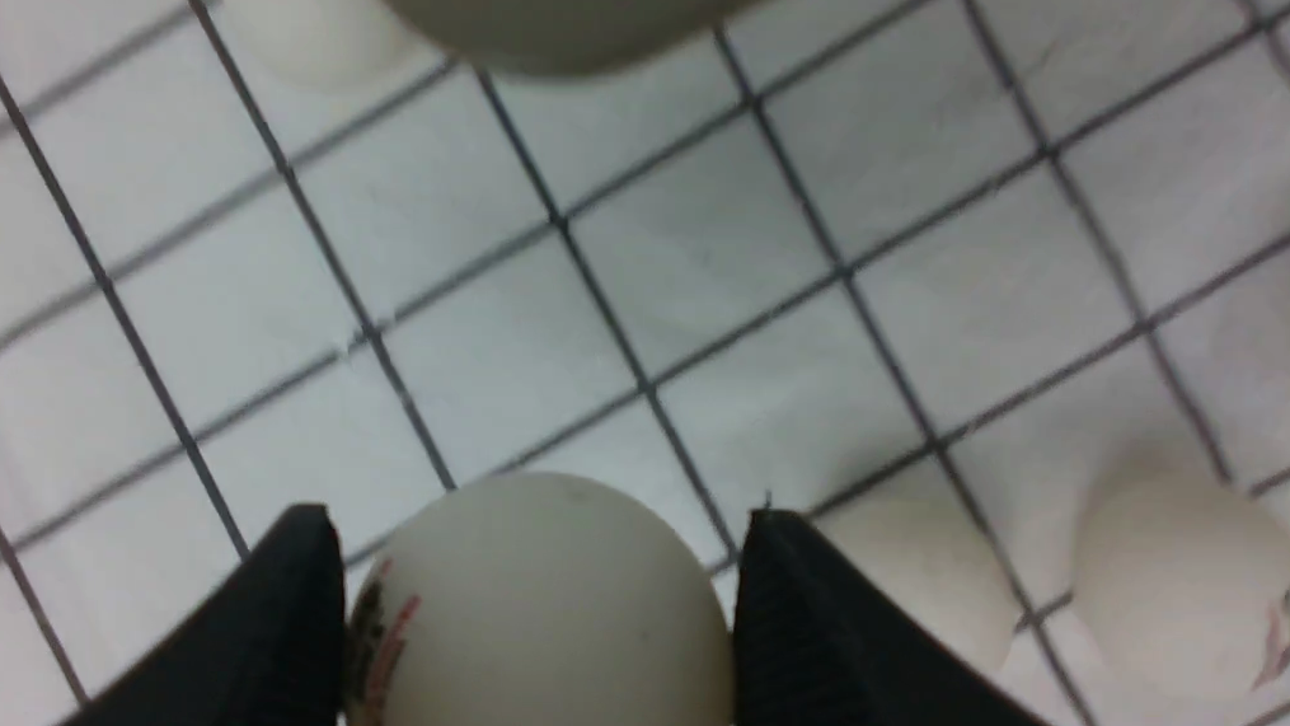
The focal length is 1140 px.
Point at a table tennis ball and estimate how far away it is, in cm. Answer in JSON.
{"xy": [1192, 570], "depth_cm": 22.1}
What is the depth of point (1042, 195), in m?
0.221
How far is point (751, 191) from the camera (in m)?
0.225
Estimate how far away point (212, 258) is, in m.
0.234
